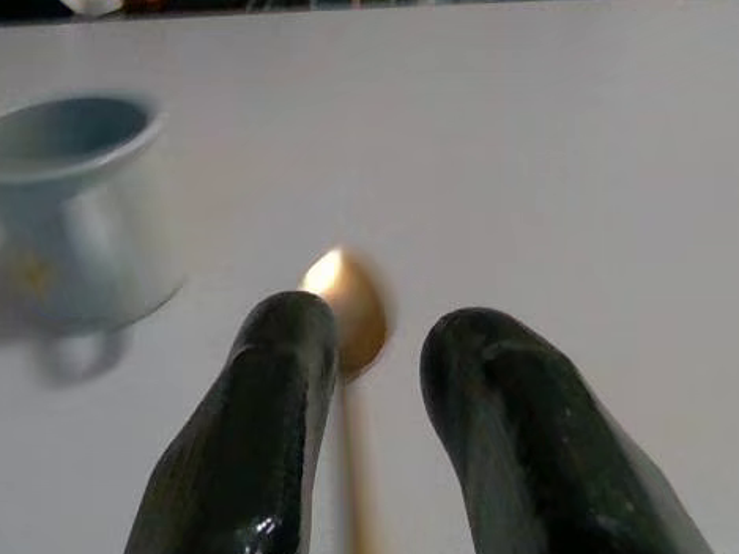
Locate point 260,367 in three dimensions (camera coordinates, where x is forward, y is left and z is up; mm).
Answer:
(75, 13, -11)

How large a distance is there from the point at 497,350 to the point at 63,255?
0.203m

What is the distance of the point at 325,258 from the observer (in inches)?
11.79

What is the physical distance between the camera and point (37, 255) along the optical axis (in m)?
0.234

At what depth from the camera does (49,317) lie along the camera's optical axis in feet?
0.845

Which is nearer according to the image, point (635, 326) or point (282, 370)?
point (282, 370)

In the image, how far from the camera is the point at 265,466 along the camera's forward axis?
6.0 centimetres

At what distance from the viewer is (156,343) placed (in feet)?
0.847

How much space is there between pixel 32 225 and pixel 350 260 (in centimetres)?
13.5

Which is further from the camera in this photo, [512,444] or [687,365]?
[687,365]

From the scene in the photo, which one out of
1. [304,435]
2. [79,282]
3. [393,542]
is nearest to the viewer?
[304,435]

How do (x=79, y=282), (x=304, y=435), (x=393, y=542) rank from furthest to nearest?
(x=79, y=282) → (x=393, y=542) → (x=304, y=435)

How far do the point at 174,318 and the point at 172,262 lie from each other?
1.01 inches

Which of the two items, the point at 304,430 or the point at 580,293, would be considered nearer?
the point at 304,430

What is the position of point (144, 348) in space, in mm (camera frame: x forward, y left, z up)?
(256, 93, -29)

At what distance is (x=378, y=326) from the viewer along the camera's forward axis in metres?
0.260

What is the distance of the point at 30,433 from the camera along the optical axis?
22.2 centimetres

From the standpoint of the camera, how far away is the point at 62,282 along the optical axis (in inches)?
9.55

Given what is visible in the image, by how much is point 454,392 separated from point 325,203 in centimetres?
26.1

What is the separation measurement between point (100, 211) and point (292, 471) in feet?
0.651

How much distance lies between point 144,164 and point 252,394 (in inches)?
7.79

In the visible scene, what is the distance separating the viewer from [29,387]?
24.0 centimetres

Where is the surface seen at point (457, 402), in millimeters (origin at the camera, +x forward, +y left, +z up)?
(87, -12, -17)
